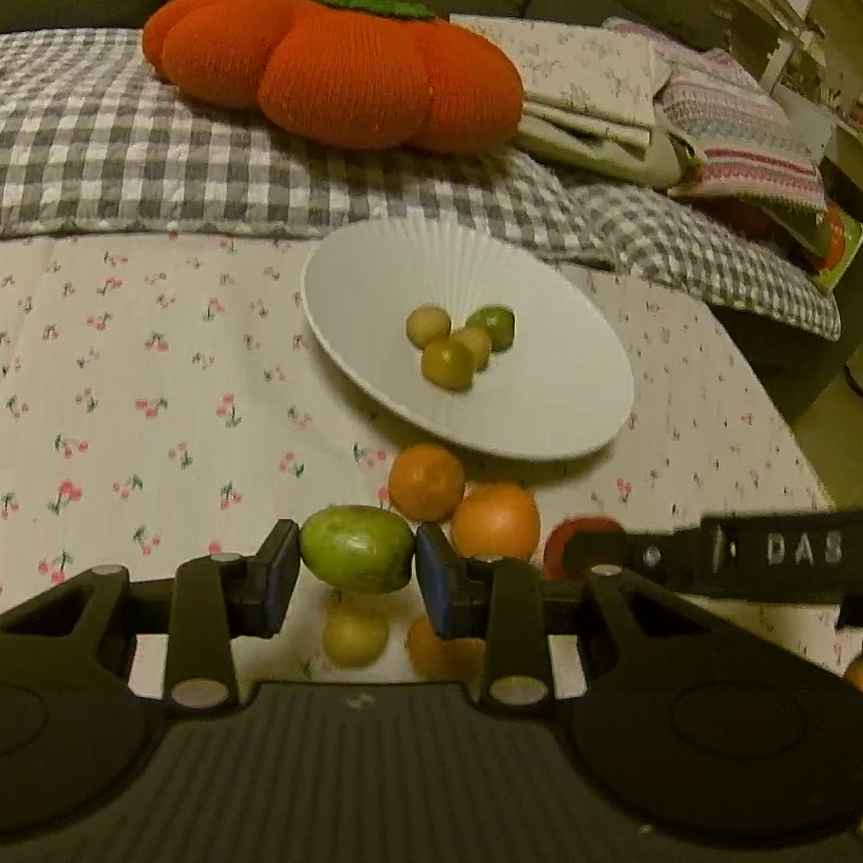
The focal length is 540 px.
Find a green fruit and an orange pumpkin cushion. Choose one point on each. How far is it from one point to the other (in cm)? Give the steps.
Green fruit: pixel (359, 548), depth ≈ 14.4 cm
Orange pumpkin cushion: pixel (351, 79), depth ≈ 33.7 cm
Difference across the image ≈ 27.2 cm
Depth difference = 33.7 − 14.4 = 19.3 cm
Total distance = √(difference across the image² + depth difference²) = √(27.2² + 19.3²) = 33.4 cm
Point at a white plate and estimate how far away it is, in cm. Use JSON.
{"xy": [553, 397], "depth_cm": 32.0}
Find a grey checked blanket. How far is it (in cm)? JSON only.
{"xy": [76, 141], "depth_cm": 33.0}
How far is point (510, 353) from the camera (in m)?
0.354
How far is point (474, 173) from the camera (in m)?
0.453
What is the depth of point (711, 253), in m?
0.537
